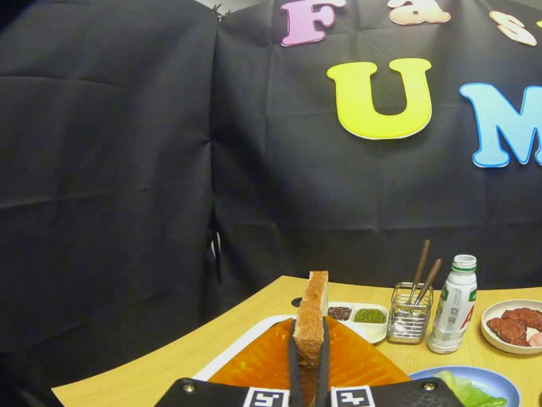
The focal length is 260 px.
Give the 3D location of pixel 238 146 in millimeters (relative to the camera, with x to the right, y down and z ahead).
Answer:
(-119, -234, 910)

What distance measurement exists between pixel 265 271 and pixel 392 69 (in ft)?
2.92

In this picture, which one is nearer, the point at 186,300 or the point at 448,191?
the point at 448,191

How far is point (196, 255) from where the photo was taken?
0.92m

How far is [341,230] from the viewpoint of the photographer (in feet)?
2.46

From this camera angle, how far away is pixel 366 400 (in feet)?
0.17

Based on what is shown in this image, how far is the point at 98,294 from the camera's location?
1.936 ft

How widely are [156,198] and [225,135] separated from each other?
0.37 m

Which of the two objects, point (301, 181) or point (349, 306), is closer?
point (349, 306)

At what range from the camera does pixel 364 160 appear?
701mm

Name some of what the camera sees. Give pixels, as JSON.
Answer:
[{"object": "mat", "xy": [246, 346]}]

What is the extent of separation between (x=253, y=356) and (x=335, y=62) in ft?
2.96

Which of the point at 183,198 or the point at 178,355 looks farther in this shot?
the point at 183,198

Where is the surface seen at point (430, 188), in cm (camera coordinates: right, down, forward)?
(43.1, -5.3, 61.2)

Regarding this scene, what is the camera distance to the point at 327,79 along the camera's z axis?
0.74 meters

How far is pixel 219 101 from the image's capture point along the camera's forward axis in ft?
3.10

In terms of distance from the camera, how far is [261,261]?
2.999 feet

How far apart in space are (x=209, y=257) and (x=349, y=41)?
1036mm
